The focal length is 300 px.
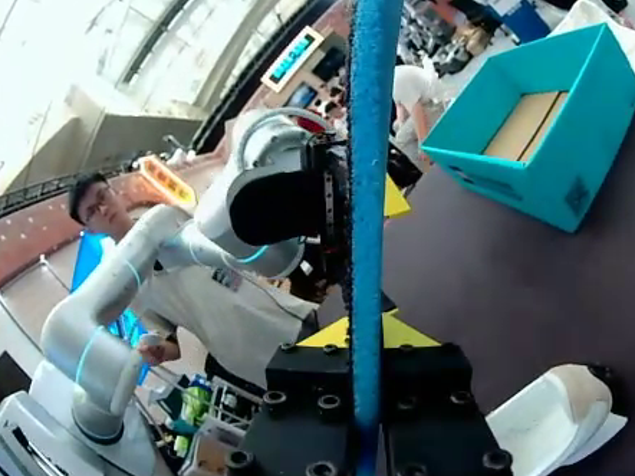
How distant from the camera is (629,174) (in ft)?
0.75

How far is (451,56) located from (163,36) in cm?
542.8

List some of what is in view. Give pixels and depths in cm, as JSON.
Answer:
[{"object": "insole", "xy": [378, 66], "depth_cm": 4.9}]

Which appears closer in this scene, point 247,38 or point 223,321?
point 223,321

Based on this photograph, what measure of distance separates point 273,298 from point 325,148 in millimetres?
873

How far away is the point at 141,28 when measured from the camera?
4.02 metres

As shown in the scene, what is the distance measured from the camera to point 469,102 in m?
0.56

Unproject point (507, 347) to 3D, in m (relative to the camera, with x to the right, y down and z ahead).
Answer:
(0.235, 0.149, 0.315)

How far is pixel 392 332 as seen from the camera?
0.321ft

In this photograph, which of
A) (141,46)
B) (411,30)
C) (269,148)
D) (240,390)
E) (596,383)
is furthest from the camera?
(141,46)

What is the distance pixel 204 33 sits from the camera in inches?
203.71

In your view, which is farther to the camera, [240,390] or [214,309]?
[240,390]

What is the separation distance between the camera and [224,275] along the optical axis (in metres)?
1.01

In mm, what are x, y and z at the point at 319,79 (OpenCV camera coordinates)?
(-56, -3763, 6570)

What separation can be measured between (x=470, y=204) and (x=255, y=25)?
7004 mm

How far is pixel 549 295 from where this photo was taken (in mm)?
294

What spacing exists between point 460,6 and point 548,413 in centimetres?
464.4

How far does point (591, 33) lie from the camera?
228 mm
